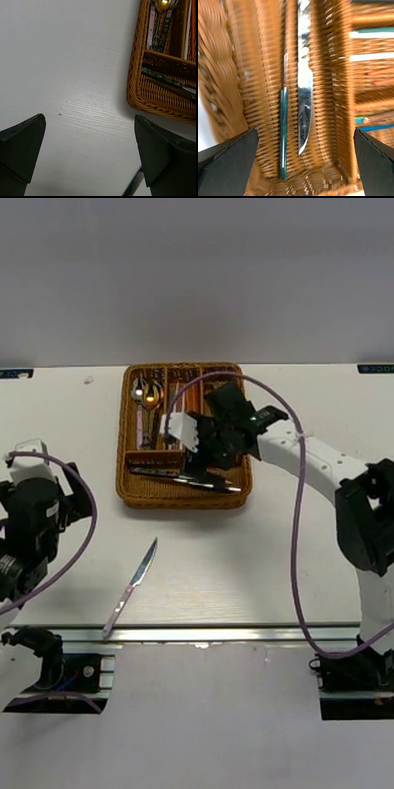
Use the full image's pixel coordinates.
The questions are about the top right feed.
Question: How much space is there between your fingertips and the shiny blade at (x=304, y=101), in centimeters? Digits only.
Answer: 7.2

